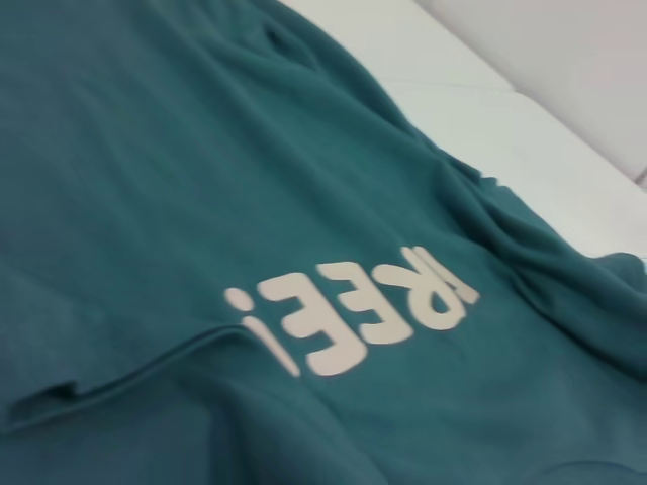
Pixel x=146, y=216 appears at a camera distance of 272 mm.
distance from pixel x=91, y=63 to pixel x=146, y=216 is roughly 125 mm
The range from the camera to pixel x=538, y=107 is 781 mm.
